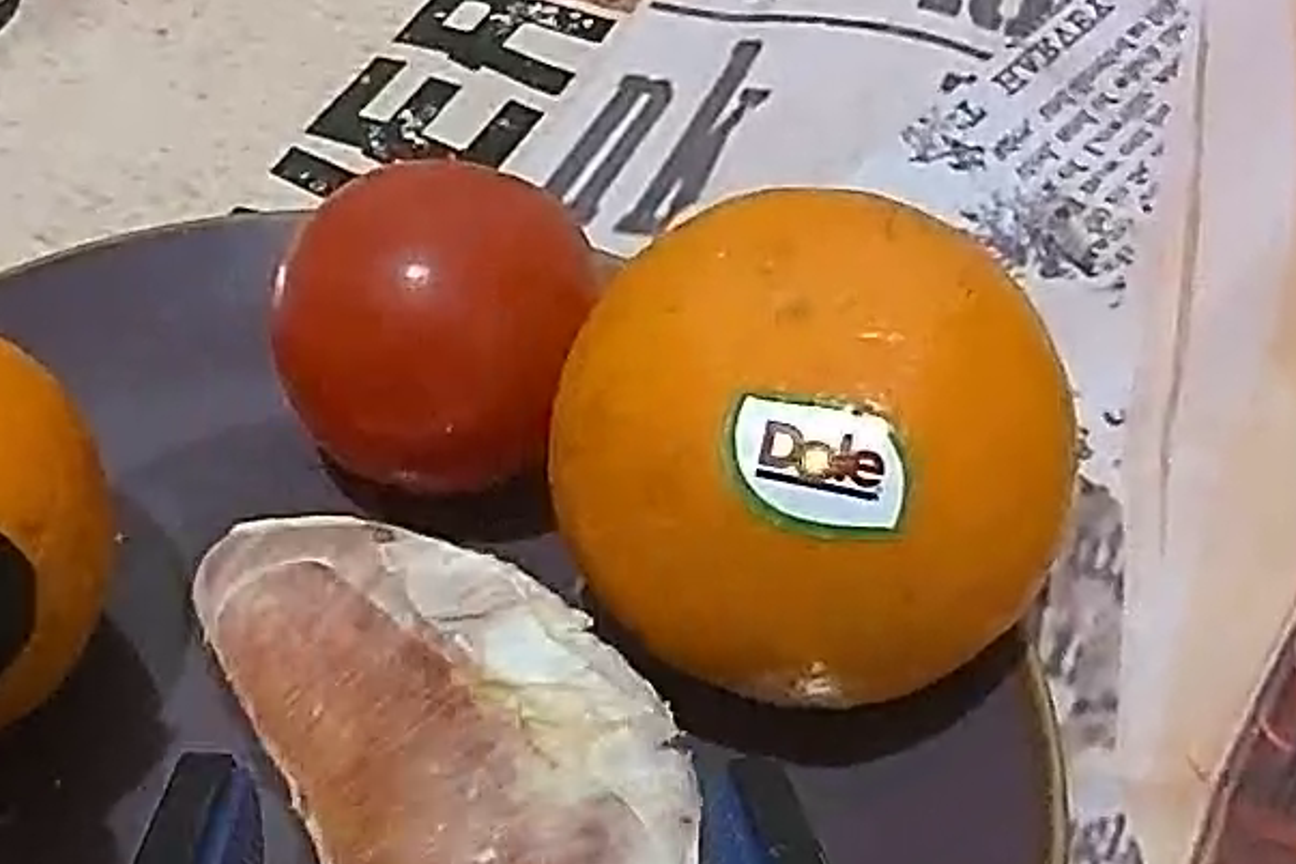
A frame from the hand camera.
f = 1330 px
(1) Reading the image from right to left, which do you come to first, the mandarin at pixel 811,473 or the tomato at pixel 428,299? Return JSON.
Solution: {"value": "the mandarin"}
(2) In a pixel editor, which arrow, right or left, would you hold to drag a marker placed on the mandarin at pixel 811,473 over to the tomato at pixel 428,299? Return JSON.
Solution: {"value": "left"}
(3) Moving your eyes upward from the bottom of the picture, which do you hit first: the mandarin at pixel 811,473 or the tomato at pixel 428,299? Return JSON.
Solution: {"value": "the mandarin"}
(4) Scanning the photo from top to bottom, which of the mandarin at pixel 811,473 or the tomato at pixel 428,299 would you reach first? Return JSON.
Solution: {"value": "the tomato"}
